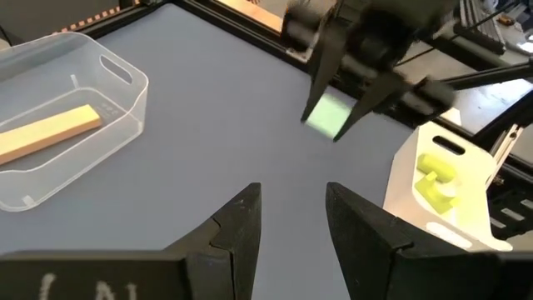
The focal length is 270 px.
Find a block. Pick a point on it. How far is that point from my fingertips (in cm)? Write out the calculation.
Where the fingertips would meet: at (293, 199), depth ≈ 11.0 cm
Block: at (30, 137), depth ≈ 30.3 cm
Forward = object depth - fingertip depth = 30.3 - 11.0 = 19.3 cm
Right of the fingertips ≈ -28.1 cm
Down from the fingertips ≈ -3.6 cm
Total distance = √(forward² + right² + down²) = √(19.3² + (-28.1)² + (-3.6)²) = 34.3 cm
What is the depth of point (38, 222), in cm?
27.5
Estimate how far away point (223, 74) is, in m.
0.498
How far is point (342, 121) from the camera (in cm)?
25.8
